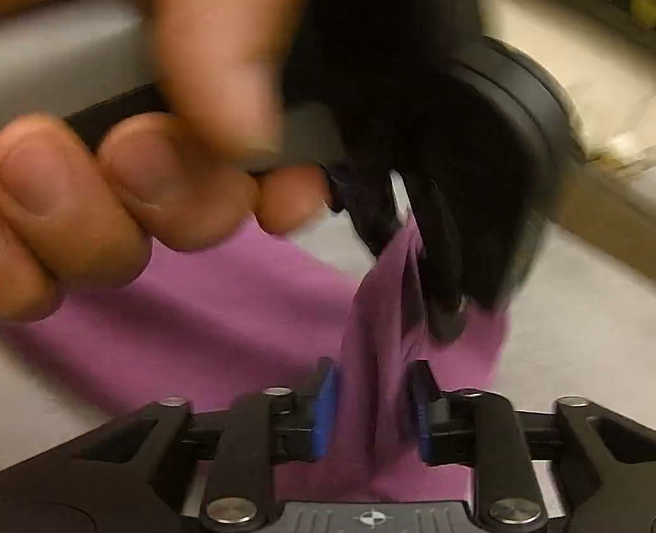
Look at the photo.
Seen from the camera, the surface at (452, 61) lies at a depth of 80mm.
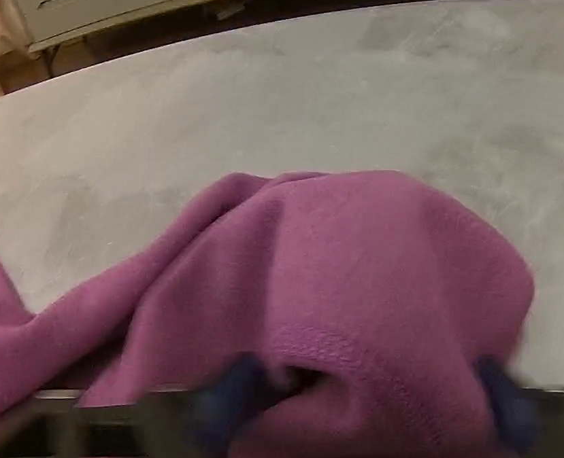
Seen from the camera, the surface at (31, 365) lies at a depth of 169mm.
